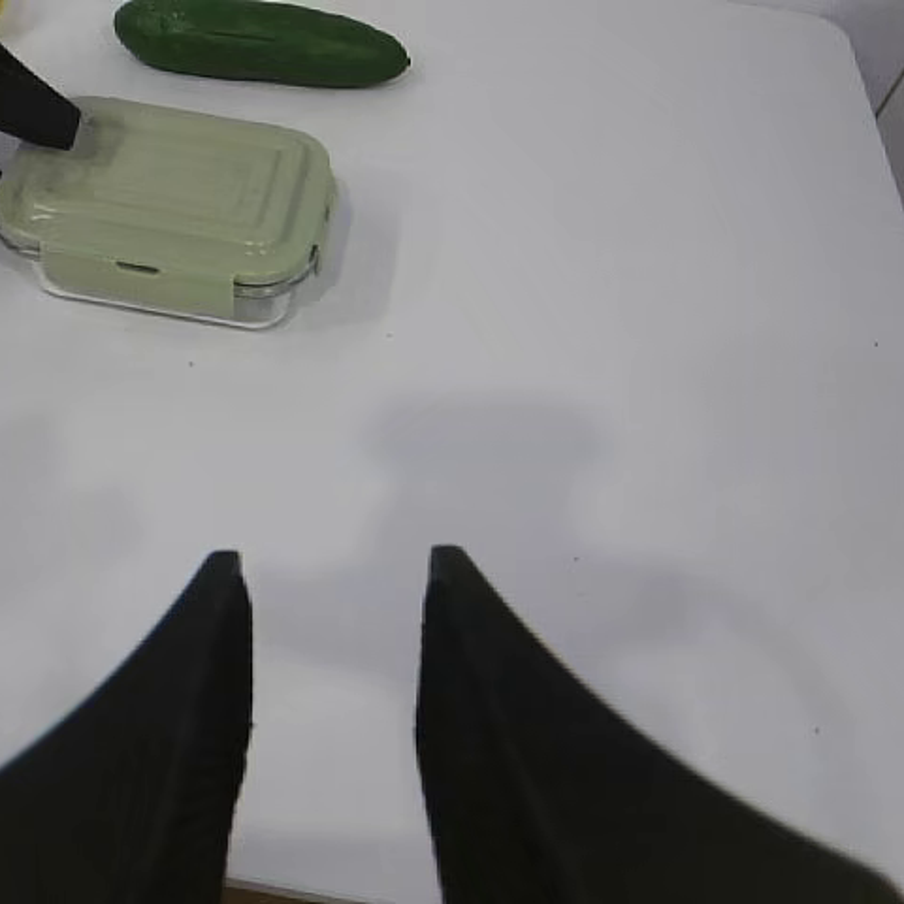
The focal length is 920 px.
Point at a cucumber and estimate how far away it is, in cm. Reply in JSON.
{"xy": [262, 42], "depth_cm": 53.8}
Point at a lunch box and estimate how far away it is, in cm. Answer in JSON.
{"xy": [176, 209], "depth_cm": 41.7}
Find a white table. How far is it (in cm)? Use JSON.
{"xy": [618, 339], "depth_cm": 46.0}
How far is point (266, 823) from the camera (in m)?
0.319
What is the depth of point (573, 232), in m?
0.504
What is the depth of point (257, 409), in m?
0.421
